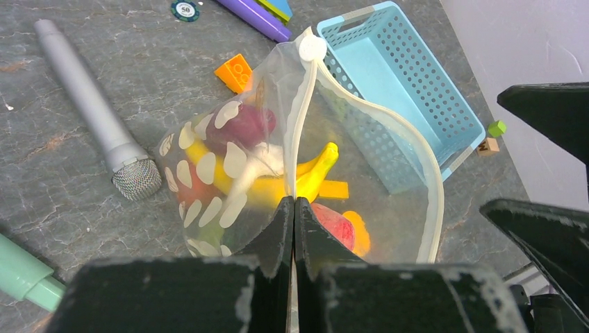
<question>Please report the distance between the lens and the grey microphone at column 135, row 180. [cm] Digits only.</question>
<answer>30.7</answer>
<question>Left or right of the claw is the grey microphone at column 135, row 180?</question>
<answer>left</answer>
